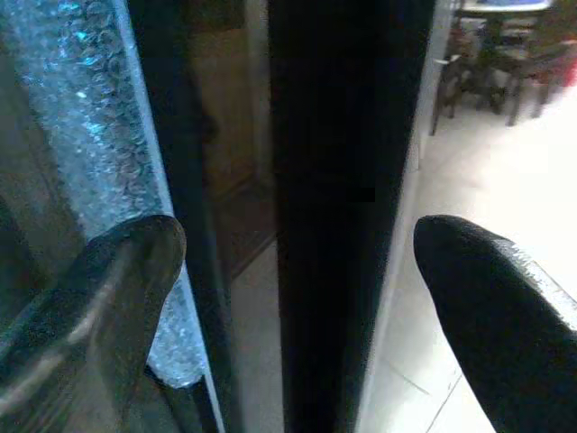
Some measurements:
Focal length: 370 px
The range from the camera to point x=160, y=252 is 85 mm.
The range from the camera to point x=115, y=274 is 66 mm.
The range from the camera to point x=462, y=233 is 81 mm.
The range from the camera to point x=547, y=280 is 65 mm.
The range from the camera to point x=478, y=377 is 75 mm.
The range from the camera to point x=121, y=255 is 70 mm.
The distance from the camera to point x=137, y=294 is 73 mm.
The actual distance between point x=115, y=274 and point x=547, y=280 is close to 78 mm.
